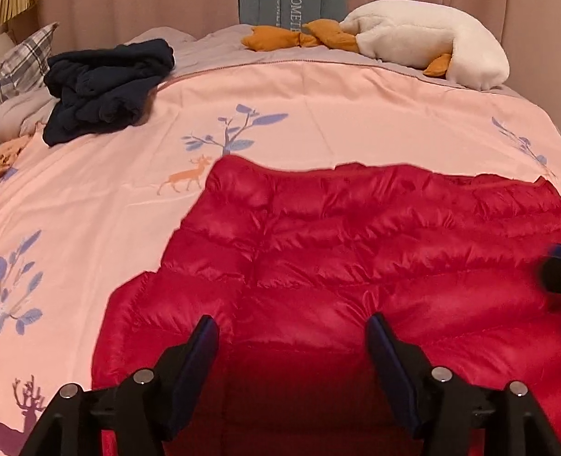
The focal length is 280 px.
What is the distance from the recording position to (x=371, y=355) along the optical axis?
0.098 m

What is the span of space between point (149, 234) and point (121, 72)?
1.324ft

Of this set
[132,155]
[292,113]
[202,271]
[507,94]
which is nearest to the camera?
[202,271]

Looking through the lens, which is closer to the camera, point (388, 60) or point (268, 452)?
point (268, 452)

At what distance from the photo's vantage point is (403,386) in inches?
2.63

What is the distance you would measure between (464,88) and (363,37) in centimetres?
27.7

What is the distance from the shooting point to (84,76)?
41.3 centimetres

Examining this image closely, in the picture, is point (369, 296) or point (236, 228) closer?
point (369, 296)

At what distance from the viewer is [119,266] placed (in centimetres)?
22.5

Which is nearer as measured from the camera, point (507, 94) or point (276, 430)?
point (276, 430)

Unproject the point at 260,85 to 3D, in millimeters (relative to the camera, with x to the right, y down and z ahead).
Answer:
(-41, -273, 494)

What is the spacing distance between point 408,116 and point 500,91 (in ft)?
1.378

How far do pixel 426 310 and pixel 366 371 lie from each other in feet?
0.125

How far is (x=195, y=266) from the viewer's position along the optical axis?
0.472ft

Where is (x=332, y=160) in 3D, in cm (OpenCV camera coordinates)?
(6.3, -8.4, 33.9)

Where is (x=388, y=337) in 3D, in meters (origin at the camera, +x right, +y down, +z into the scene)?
(0.038, 0.039, 0.090)

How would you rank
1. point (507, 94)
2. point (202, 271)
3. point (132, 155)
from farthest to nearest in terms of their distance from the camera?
1. point (507, 94)
2. point (132, 155)
3. point (202, 271)

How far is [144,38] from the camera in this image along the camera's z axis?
2.913 ft

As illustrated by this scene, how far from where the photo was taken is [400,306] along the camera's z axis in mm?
114

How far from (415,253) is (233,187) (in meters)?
0.123

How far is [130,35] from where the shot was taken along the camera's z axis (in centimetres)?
93.3

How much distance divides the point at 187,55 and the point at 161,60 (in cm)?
28.3

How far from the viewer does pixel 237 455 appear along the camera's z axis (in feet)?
0.257
